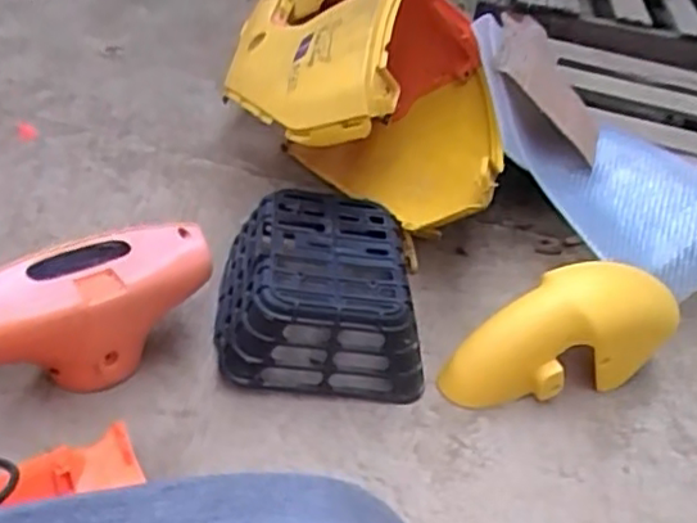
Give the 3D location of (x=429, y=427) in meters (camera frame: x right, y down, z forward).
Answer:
(0.101, 0.206, 0.945)

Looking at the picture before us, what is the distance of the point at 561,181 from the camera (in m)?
1.222

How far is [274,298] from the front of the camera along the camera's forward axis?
920 millimetres

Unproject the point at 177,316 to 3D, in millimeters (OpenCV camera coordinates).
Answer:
(-232, 75, 1034)

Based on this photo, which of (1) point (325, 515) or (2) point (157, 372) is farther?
(2) point (157, 372)

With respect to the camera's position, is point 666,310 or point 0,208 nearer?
point 666,310

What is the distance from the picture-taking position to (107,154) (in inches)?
55.07

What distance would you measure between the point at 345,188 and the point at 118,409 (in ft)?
1.930

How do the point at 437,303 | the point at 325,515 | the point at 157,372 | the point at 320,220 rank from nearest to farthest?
the point at 325,515, the point at 157,372, the point at 320,220, the point at 437,303

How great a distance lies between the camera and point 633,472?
3.015 ft

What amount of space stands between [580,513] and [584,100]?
0.861 metres

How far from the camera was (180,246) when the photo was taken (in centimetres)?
94.4

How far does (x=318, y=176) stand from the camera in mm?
1383

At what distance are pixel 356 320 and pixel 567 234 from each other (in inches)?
19.93

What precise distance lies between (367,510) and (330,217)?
79.4 cm

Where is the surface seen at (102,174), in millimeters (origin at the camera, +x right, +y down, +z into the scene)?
(-441, -156, 1362)

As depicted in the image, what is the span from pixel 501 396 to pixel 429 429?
0.115 meters

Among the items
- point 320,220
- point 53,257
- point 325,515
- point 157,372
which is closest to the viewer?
point 325,515

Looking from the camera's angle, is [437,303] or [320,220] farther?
[437,303]

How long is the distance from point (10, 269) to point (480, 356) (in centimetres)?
57.6

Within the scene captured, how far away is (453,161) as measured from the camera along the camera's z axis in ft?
3.996

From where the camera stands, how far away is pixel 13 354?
0.855 metres

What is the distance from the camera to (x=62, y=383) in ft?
3.069
